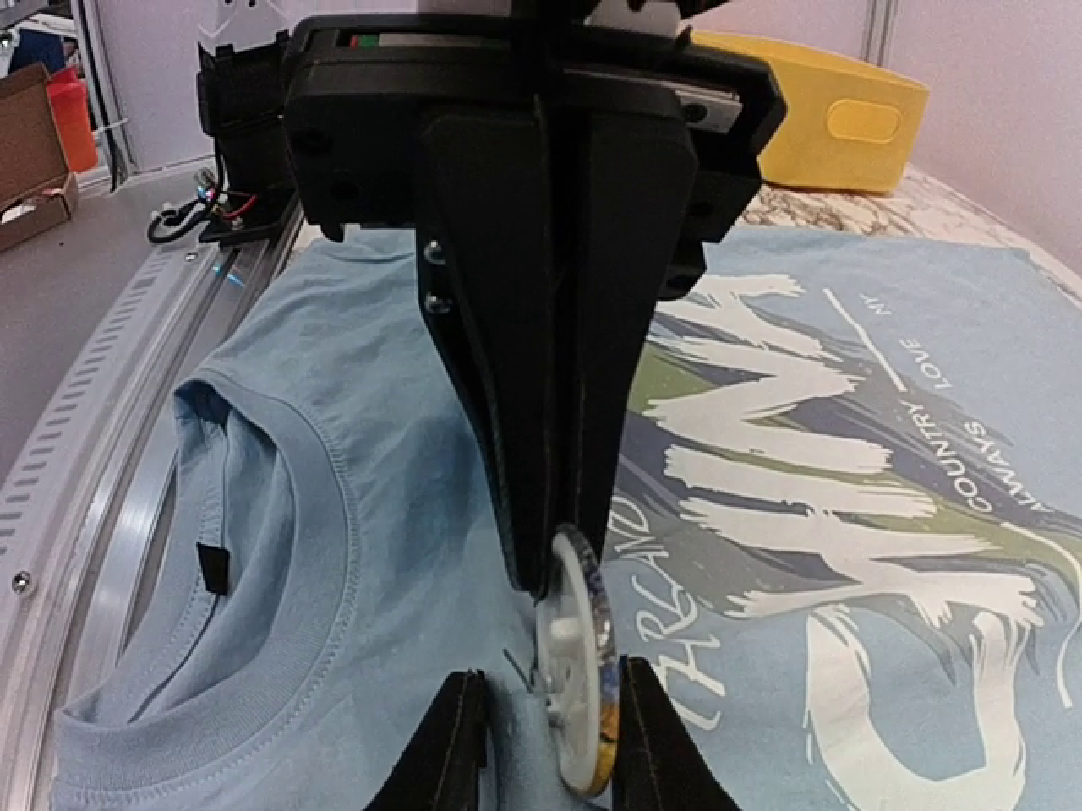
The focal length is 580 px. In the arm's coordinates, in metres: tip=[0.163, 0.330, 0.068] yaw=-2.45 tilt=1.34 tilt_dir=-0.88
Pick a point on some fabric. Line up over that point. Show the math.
Fabric: at (842, 573)
Going straight down, the gripper lands at: (534, 776)
Error right in the picture ~ 0.105 m
Error up in the picture ~ 0.057 m
Picture right, in the arm's axes = (cos(yaw), sin(yaw)) = (cos(-2.45), sin(-2.45)) = (-0.770, -0.638)
Picture up, in the arm's axes = (-sin(yaw), cos(yaw)) = (0.638, -0.770)
Move = error right * picture right + error up * picture up = 0.105 * (-0.770, -0.638) + 0.057 * (0.638, -0.770) = (-0.044, -0.111) m
Goal = tip + move = (0.163, 0.330) + (-0.044, -0.111) = (0.119, 0.219) m
Distance to move = sqrt((-0.044)**2 + (-0.111)**2) = 0.119 m
Already lined up (within 0.02 m)? 0.119 >= 0.02, so no
